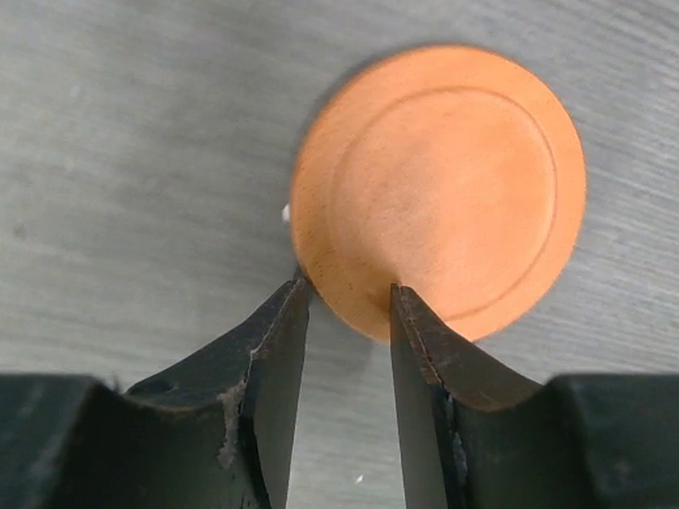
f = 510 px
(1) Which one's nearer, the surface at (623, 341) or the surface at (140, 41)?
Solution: surface at (140, 41)
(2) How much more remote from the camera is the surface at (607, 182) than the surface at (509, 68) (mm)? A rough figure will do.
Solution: 22
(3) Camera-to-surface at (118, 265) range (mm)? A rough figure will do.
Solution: 141
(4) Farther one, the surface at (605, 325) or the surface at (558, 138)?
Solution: surface at (605, 325)
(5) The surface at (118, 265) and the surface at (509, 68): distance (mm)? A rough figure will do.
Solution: 121
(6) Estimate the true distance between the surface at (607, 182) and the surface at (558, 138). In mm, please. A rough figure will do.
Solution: 29
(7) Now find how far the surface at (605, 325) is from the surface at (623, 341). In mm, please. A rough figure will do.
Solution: 11
